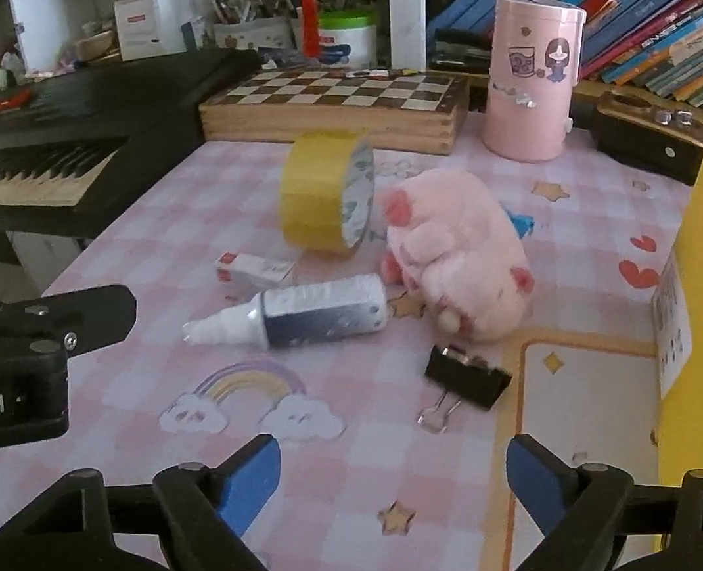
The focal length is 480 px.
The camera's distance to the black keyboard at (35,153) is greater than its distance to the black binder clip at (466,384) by 336 mm.
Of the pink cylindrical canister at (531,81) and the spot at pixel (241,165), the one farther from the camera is the spot at pixel (241,165).
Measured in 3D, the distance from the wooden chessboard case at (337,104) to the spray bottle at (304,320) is 291 mm.
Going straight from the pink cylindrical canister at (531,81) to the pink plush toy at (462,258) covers 253 mm.
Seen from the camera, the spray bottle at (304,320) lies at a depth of 276 mm.
